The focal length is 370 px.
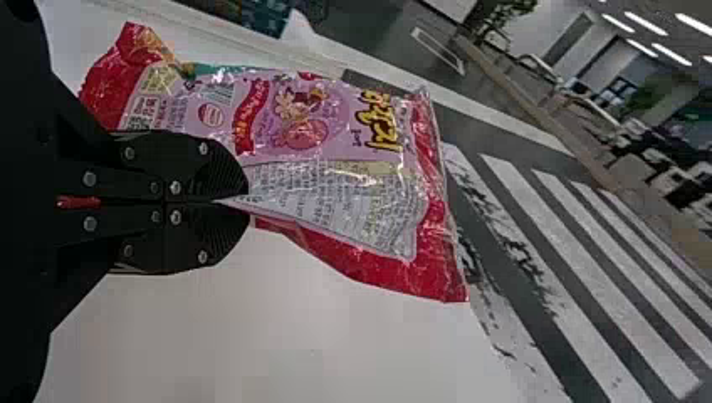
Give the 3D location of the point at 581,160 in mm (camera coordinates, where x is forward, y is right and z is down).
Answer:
(5877, 3569, -643)

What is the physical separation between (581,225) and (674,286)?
4.169 feet

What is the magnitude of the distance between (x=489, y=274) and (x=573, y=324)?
63.1 cm

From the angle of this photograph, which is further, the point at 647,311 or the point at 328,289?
the point at 647,311

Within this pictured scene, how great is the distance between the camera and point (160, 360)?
27.9 centimetres

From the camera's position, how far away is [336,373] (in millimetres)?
344

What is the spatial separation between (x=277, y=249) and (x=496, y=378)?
0.309 meters

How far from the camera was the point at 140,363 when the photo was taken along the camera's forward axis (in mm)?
271

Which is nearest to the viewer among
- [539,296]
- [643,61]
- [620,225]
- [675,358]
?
[539,296]

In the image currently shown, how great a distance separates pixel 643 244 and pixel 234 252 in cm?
527.5

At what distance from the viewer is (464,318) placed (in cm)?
49.2

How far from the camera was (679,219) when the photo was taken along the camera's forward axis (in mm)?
6010

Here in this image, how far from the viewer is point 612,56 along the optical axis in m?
12.790

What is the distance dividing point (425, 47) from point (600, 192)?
3.362 metres

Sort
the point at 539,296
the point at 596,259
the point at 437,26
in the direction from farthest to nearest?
the point at 437,26
the point at 596,259
the point at 539,296

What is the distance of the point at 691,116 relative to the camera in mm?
5089

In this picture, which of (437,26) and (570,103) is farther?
(437,26)

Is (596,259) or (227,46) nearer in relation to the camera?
(227,46)

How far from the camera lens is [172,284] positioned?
0.324 metres

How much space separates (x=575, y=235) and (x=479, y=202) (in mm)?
1242

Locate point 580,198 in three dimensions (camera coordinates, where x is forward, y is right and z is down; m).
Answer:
(4.240, 2.554, -0.011)

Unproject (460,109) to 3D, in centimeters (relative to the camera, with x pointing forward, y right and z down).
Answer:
(426.3, 116.0, -105.4)

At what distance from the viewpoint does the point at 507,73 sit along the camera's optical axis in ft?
26.994
